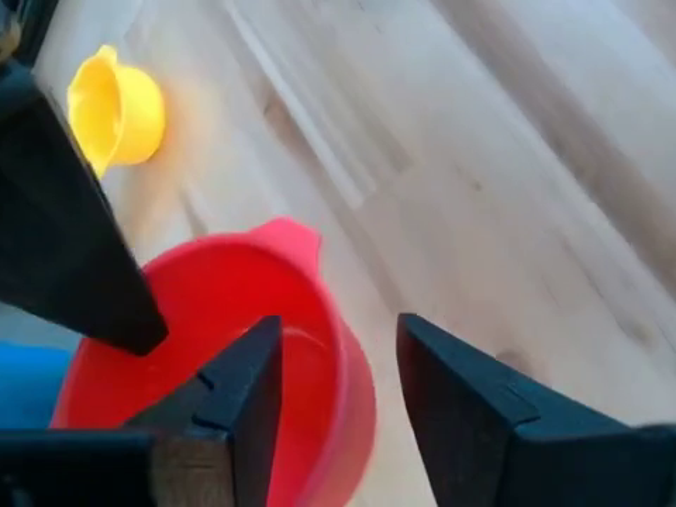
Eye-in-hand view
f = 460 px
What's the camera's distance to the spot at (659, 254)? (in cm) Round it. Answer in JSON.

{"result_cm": 17}

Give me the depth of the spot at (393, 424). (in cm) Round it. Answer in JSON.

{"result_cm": 24}

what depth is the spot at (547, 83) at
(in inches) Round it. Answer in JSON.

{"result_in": 7}

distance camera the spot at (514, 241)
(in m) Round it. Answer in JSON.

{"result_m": 0.20}

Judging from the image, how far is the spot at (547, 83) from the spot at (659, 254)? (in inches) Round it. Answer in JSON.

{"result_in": 3}

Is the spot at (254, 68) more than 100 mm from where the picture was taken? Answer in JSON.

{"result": true}

